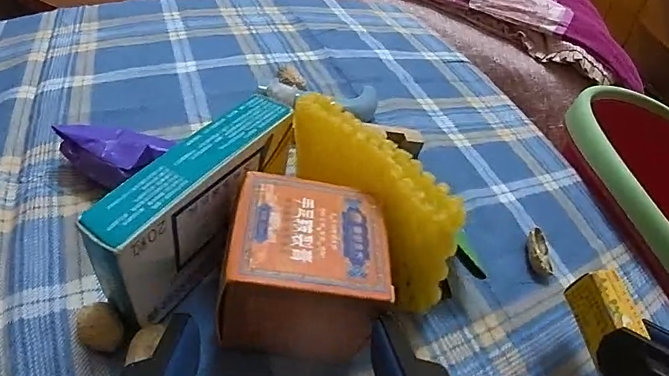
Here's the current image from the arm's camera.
- Could you tell me whether the orange box at 305,274 would fit into a gap 2 centimeters wide?
A. Yes
B. No
- B.
- From where the camera stands, is the teal box at 154,235 or the purple wrapper closer?
A. the teal box
B. the purple wrapper
- A.
- In the actual world, the orange box at 305,274 is how far from the purple wrapper at 107,154?
A. 3.3 centimeters
B. 19.1 centimeters
C. 10.7 centimeters
D. 6.0 centimeters
- C.
- How far away does the orange box at 305,274 sit from the point where this was shot?
A. 23.2 centimeters
B. 45.0 centimeters
C. 11.9 centimeters
- C.
